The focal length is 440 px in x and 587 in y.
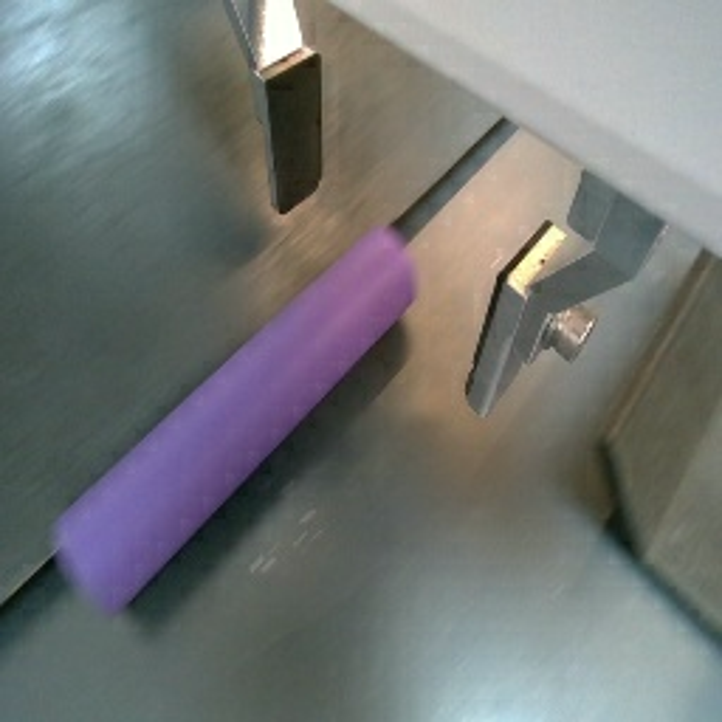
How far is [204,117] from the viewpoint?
0.18 meters

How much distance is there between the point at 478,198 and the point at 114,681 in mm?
235

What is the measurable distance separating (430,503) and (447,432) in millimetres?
25

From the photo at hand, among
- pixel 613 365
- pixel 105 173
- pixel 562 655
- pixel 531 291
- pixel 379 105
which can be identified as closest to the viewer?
pixel 531 291

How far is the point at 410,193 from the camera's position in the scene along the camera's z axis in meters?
0.23

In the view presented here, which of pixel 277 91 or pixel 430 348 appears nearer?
pixel 277 91

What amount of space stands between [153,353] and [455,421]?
12.4 cm

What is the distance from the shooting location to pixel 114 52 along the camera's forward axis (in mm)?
170

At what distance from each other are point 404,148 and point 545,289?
5.82 inches

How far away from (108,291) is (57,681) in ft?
0.34

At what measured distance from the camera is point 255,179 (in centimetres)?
19.5

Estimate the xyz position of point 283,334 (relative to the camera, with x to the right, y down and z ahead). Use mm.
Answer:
(-26, -9, 170)

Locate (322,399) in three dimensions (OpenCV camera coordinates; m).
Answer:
(-0.013, 0.011, 0.194)

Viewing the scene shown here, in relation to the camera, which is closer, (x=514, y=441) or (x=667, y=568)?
(x=667, y=568)

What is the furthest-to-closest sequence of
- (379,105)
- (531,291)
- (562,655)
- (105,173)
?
(379,105), (105,173), (562,655), (531,291)

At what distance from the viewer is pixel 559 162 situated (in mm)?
260

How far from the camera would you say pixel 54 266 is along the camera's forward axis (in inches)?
6.28

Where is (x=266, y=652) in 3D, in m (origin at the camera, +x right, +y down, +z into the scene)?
(-0.029, 0.074, 0.149)

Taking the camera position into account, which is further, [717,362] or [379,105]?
[379,105]

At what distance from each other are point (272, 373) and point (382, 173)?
4.23 inches

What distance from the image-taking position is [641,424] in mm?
147

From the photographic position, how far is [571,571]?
15.6 centimetres

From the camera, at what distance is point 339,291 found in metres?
0.18
